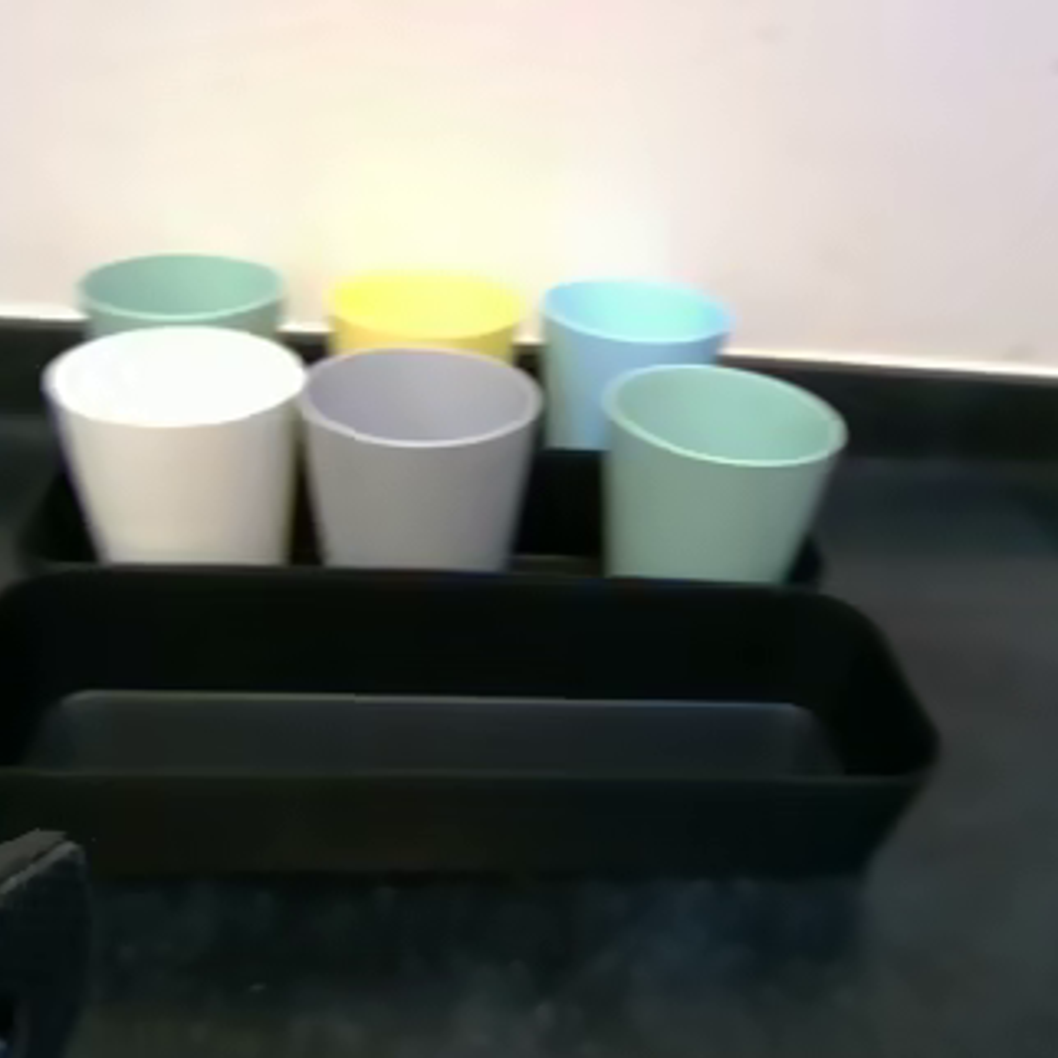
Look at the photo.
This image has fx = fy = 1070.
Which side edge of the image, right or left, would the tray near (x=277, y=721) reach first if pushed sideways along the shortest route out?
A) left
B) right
A
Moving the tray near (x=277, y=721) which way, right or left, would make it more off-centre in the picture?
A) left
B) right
A
